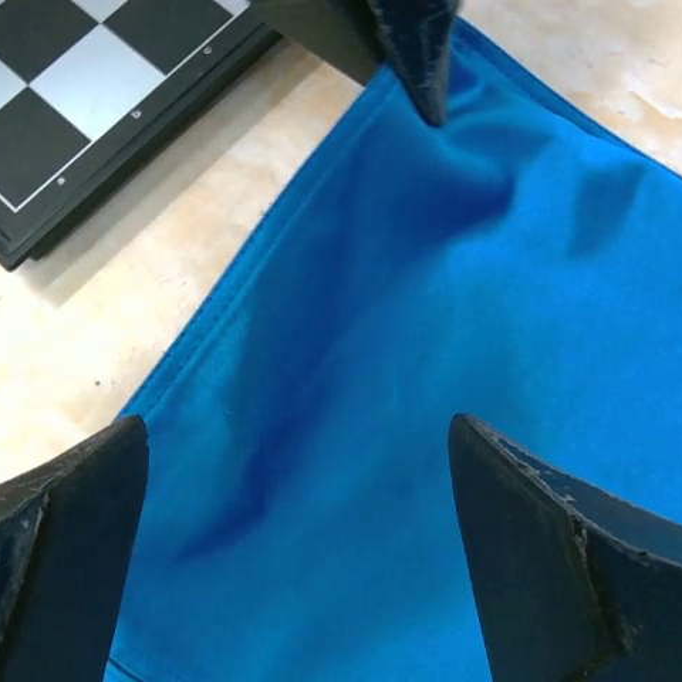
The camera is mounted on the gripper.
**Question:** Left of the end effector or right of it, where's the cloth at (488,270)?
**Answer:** right

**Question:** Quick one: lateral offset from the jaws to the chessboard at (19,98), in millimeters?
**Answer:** left 101

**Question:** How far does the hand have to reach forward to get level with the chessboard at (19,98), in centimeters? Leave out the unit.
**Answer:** 12.7

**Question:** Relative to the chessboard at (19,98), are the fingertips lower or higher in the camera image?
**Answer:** lower

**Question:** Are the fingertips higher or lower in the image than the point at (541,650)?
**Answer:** higher

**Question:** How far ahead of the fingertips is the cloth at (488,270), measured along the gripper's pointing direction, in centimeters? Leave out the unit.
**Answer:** 7.7

